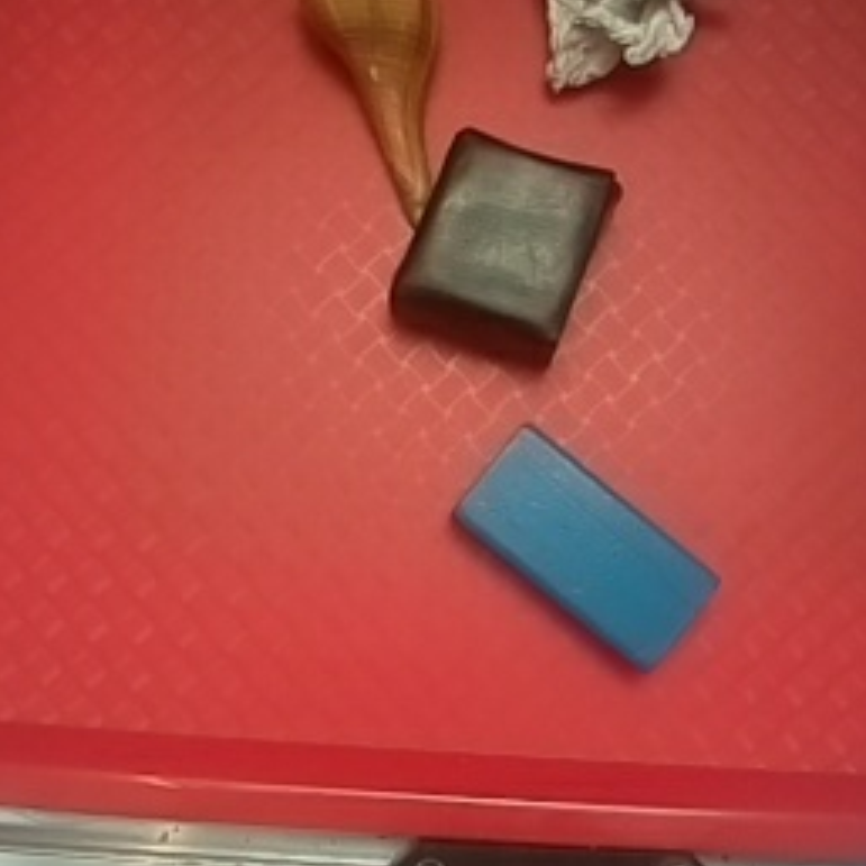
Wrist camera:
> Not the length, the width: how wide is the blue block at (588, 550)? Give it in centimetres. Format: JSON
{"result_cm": 2.9}
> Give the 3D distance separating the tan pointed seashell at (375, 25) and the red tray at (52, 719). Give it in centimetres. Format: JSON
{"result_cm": 19.0}
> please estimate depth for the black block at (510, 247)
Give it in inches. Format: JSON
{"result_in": 10.3}
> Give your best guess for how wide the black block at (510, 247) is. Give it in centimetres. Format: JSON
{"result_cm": 3.9}
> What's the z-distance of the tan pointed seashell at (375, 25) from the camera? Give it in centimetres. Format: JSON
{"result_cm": 26.8}
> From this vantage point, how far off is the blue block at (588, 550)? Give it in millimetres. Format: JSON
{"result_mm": 267}
